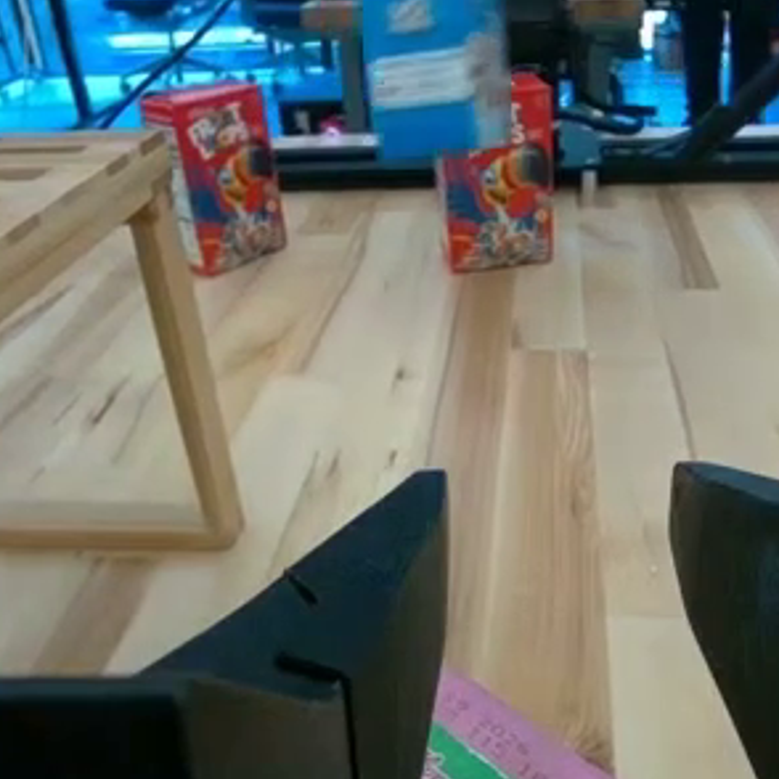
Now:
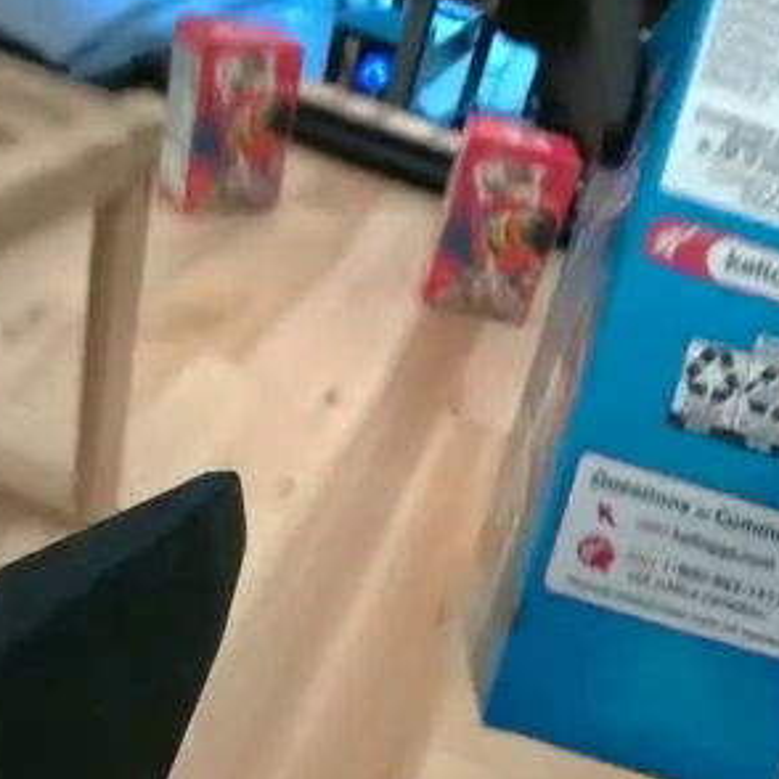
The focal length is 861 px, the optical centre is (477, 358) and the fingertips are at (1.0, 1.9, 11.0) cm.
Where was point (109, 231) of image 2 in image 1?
[151, 243]
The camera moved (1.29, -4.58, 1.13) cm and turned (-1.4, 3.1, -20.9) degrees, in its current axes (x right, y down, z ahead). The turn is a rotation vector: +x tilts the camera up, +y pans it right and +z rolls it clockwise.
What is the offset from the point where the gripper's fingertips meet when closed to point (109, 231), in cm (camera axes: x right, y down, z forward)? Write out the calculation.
Same point in image 1: (151, 243)
Lens distortion: small
Corrected for the turn = (151, 243) rotated by (1.4, -3.1, 20.9) degrees = (164, 99)
Disparity in y = 99 - 231 = -132 px
Pixels from centre = 99 - 358 = -259 px
Depth = (focal length × move down - pixels from centre × move ahead) / disparity = (861 × (-4.58) - (-259) × 1.13) / (-132) = (-3943.38 - (-292.67)) / (-132) = -3650.71 / (-132) = 27.7 cm
Right of the camera = (x - centre x) × depth / focal length = (109 - 477) × 27.7 / 861 = -11.8 cm
Down from the camera = (y - centre y) × depth / focal length = (231 - 358) × 27.7 / 861 = -4.1 cm
Offset = (right, down, depth) - fingertips = (-11.8, -4.1, 27.7) - (1.0, 1.9, 11.0) = (-12.8, -6.0, 16.7) cm
Between the fingers? no
